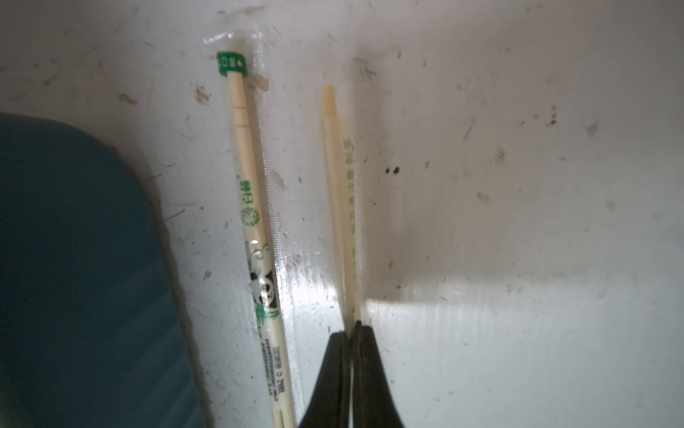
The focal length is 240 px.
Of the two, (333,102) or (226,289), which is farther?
(226,289)

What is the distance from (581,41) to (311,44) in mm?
93

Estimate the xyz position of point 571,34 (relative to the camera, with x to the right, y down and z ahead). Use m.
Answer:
(0.077, -0.056, 0.081)

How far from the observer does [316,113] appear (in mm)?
93

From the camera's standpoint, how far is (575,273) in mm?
99

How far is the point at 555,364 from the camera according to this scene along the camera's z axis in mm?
109

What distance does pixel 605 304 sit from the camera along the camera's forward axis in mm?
101

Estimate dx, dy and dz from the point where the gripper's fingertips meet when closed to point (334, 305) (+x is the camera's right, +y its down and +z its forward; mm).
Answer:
(-6, -9, 17)

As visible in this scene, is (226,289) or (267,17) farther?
(226,289)

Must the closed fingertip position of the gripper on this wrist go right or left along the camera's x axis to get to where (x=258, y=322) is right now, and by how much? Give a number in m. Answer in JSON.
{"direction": "left", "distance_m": 0.043}

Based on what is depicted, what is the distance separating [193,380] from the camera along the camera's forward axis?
12.3 cm

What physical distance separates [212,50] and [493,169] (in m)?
0.116

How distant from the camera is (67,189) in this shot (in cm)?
7.5

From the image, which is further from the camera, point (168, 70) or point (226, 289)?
point (226, 289)

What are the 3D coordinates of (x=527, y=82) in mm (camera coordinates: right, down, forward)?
(65, -43, 86)

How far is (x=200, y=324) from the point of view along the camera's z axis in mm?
121

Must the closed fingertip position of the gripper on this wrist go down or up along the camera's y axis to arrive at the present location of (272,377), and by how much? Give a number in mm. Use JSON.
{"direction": "down", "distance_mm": 28}

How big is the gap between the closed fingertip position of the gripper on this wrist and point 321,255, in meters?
0.036

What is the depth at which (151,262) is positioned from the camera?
101mm

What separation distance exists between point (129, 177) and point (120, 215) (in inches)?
0.62

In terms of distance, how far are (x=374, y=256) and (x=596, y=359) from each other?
108 millimetres

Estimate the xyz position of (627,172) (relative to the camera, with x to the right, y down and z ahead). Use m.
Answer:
(0.105, -0.013, 0.089)

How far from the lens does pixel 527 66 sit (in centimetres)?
8.5

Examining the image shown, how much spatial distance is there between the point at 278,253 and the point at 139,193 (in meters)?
0.061
